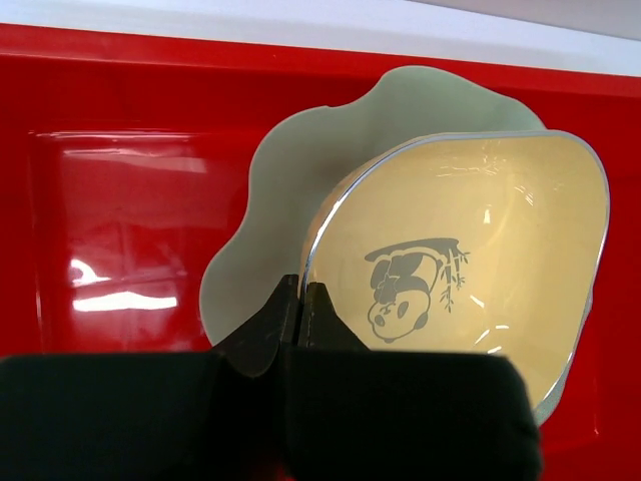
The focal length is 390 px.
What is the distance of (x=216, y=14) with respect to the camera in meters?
0.242

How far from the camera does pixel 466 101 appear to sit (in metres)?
0.191

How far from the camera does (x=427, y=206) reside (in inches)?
6.58

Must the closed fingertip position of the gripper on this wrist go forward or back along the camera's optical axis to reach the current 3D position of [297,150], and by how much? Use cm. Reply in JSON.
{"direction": "forward", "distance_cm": 2.9}

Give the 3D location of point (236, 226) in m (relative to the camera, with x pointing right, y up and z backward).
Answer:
(-0.051, 0.011, -0.243)

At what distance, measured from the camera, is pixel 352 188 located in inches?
5.73

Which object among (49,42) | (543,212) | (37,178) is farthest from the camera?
(37,178)

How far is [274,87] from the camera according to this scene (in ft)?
0.626

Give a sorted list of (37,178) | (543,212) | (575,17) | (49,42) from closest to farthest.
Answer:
(49,42), (543,212), (37,178), (575,17)

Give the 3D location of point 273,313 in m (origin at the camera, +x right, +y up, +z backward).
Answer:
(-0.012, -0.018, -0.106)

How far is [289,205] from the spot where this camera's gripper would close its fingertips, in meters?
0.047

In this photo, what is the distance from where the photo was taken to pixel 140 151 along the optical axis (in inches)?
8.88

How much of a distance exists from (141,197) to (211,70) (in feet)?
0.306

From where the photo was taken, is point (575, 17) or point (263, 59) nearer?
point (263, 59)

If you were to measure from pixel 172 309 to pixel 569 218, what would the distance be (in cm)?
21.1

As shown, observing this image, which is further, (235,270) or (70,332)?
(70,332)

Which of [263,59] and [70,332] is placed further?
[70,332]

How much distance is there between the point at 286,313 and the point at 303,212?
0.084 meters

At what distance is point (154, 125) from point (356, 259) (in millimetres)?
145

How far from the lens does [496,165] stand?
168 mm

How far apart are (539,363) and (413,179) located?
0.352 ft

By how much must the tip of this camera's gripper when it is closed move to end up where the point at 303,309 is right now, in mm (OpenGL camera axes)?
(1, -2, 39)

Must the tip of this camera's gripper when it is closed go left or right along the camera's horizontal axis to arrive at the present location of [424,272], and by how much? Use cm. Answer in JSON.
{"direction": "right", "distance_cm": 5.2}

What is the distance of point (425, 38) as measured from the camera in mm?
287

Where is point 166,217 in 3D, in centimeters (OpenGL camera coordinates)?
(-9.0, 1.5, -23.0)

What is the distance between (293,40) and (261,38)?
0.021 metres

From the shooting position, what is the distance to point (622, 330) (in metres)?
0.303
